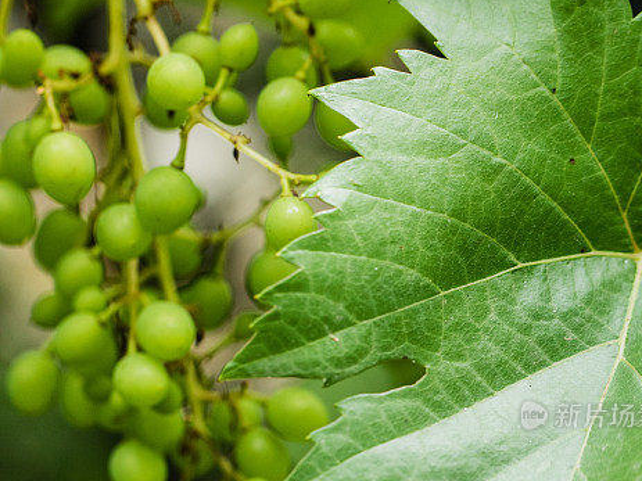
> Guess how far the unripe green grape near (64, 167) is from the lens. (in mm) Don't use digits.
two hundred forty-three millimetres
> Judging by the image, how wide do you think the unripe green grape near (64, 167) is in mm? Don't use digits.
nine millimetres
